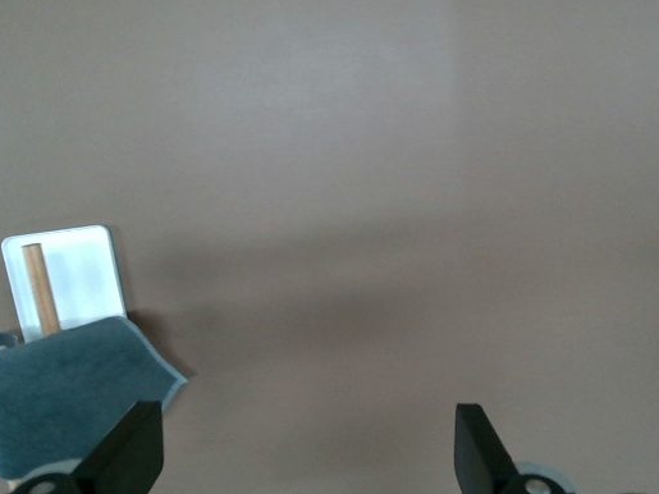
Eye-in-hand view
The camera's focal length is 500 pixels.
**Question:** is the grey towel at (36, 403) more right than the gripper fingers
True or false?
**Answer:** False.

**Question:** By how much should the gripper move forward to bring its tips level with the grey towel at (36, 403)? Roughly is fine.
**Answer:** 9 in.

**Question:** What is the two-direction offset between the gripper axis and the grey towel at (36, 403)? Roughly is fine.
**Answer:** 10 in left / 4 in down.

